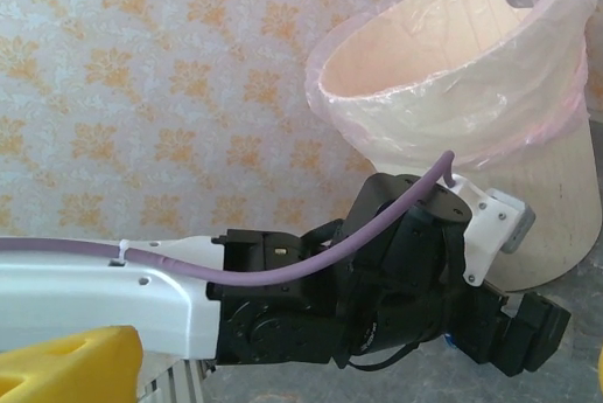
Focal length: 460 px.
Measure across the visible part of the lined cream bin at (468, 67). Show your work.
Real span ≈ 32.4 cm
Edges: (402, 0), (598, 189)
Apparent span = √((598 - 402)² + (189 - 0)²) = 272 px
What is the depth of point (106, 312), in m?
0.246
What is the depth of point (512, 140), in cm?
39.3
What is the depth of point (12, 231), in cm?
55.7
